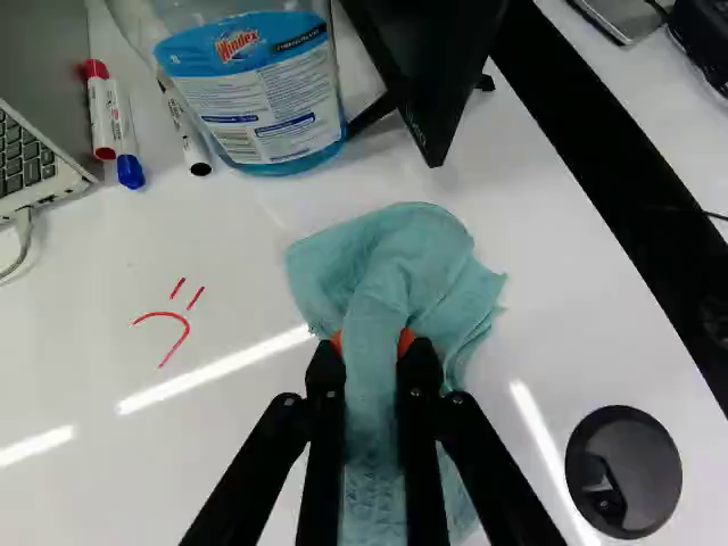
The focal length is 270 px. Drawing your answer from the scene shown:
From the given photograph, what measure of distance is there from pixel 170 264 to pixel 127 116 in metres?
0.160

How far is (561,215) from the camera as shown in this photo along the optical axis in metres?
0.236

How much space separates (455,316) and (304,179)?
177 millimetres

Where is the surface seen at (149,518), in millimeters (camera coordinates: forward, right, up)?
(187, -161, -168)

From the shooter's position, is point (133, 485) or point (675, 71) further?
point (675, 71)

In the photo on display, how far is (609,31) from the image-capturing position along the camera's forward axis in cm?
27.2

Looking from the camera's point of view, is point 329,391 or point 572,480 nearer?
point 329,391

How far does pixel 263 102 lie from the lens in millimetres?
172

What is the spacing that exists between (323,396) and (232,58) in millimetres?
182

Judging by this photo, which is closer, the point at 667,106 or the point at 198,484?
the point at 198,484

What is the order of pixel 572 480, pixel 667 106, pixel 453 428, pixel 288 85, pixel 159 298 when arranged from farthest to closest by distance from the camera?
pixel 667 106 > pixel 159 298 > pixel 572 480 > pixel 288 85 > pixel 453 428

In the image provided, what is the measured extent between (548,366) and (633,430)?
0.074 metres

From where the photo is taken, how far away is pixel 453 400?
124 millimetres

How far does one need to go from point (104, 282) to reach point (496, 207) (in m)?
0.342

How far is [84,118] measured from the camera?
241 millimetres

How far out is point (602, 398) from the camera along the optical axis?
20.3 centimetres

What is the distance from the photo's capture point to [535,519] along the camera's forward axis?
0.262ft

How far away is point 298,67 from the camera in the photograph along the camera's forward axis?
162mm

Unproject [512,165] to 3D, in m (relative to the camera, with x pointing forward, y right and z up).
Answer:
(0.247, 0.127, 0.108)

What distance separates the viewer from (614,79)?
263 mm

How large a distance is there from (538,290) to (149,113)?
399 millimetres

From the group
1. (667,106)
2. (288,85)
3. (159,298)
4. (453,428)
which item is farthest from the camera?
(667,106)

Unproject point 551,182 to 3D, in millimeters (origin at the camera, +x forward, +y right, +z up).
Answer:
(243, 160, 91)
